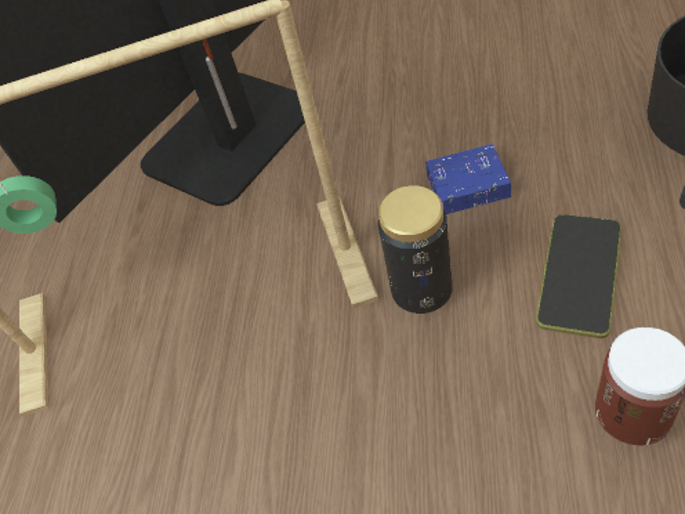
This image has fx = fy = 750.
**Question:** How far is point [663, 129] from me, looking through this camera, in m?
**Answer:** 0.896

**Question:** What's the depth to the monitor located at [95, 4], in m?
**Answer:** 0.776

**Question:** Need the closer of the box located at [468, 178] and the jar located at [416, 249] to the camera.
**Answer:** jar

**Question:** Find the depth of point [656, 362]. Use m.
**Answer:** 0.633

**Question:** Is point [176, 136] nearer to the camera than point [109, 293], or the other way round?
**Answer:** point [109, 293]

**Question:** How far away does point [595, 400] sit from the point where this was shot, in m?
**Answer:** 0.719

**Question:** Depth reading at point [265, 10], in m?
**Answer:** 0.615

